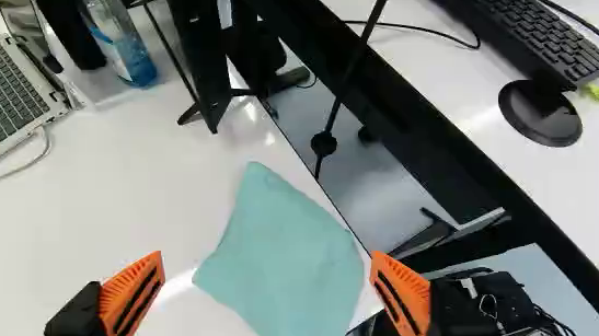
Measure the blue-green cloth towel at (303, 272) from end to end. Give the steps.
True size ≈ 20.4 cm
Opposite edges: (226, 231), (356, 300)
Apparent size = √((356 − 226)² + (300 − 231)²) = 147 px
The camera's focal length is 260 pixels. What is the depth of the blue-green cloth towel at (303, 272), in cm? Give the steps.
Depth = focal length × true size / apparent size = 260 × 20.4 / 147 = 36.1 cm
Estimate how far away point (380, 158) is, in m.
1.349
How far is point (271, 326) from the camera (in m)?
0.344
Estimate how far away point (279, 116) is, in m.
1.448
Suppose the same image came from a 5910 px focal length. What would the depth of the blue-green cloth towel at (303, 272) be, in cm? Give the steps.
Depth = focal length × true size / apparent size = 5910 × 20.4 / 147 = 820.2 cm
